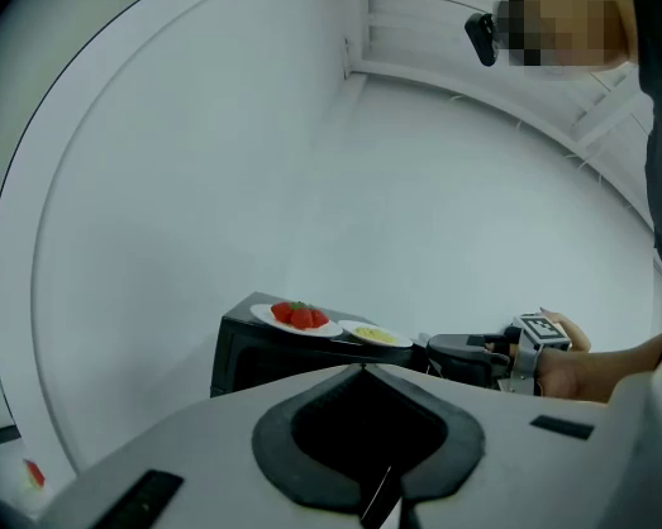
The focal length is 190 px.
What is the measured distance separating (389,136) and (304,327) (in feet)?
4.245

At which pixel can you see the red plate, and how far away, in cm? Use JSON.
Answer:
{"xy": [295, 317], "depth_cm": 27.8}

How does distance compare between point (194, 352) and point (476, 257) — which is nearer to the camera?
point (194, 352)

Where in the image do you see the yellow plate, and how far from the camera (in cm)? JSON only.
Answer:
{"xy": [374, 336], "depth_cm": 34.4}

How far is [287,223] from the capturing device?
105.3cm

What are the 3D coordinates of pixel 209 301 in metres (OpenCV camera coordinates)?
(-0.471, 0.139, 0.685)

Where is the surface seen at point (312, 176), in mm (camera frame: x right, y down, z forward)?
(-123, -528, 1102)

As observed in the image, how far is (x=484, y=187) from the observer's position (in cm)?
92.9

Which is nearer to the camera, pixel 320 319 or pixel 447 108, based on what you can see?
pixel 320 319

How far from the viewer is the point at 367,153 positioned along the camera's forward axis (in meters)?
1.076

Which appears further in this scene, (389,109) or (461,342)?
(389,109)

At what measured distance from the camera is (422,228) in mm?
969

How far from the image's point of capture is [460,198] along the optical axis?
0.951 meters

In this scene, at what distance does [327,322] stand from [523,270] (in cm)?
128.4

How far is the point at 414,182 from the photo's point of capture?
1.008 m

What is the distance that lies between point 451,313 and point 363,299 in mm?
490

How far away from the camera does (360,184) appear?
1.054 meters

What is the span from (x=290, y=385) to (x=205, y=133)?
720mm

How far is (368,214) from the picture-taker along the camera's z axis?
1.024m
